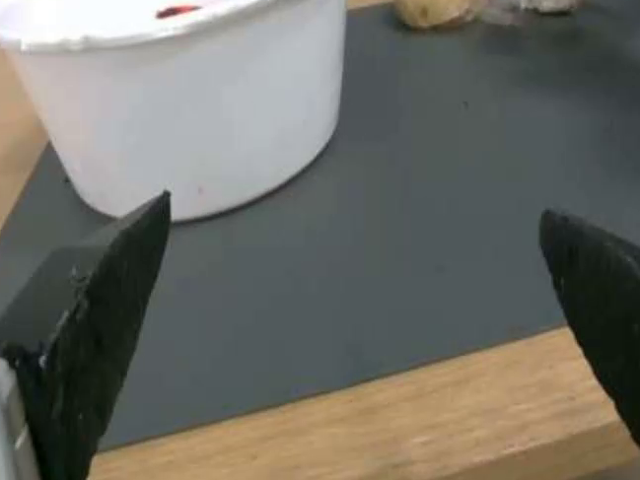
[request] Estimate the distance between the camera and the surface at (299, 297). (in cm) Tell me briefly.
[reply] Depth: 21.8cm.
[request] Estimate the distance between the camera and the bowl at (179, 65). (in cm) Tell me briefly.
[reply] Depth: 21.4cm.
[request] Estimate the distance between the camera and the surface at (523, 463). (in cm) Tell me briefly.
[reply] Depth: 16.5cm.
